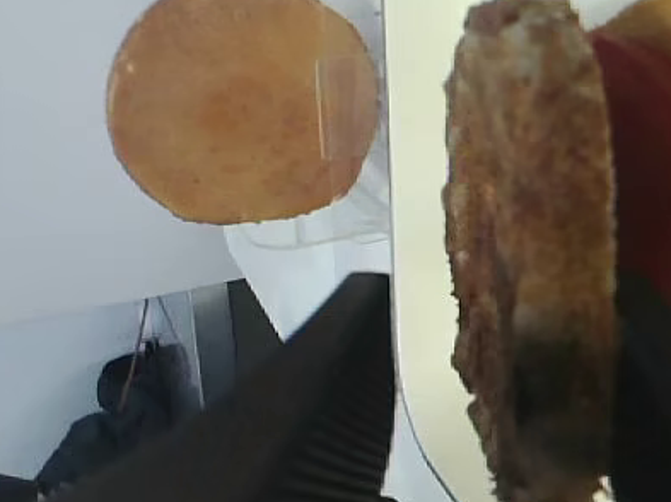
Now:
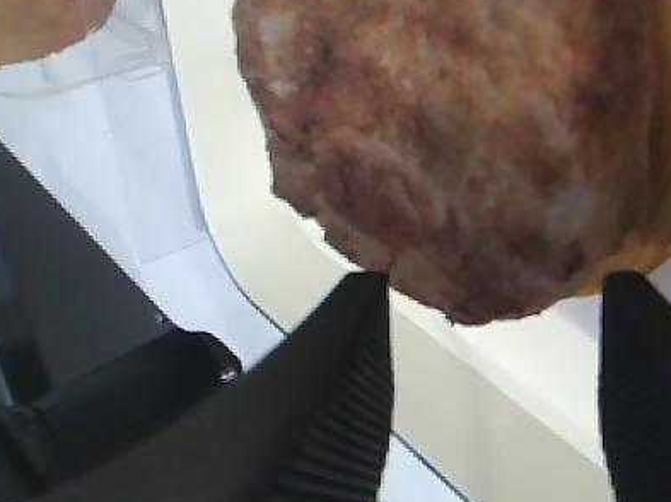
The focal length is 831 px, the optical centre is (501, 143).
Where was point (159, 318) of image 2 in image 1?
hidden
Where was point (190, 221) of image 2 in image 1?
hidden
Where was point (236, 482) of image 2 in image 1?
on the gripper
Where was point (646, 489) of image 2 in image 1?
on the gripper
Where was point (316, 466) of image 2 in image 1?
on the gripper
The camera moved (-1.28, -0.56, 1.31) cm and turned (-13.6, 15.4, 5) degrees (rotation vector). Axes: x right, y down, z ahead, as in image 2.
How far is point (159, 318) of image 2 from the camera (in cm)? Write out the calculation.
In image 1: hidden, so can't triangulate
Estimated depth ≈ 48.1 cm
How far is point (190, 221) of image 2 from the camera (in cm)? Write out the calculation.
In image 1: hidden, so can't triangulate
Estimated depth ≈ 33.4 cm
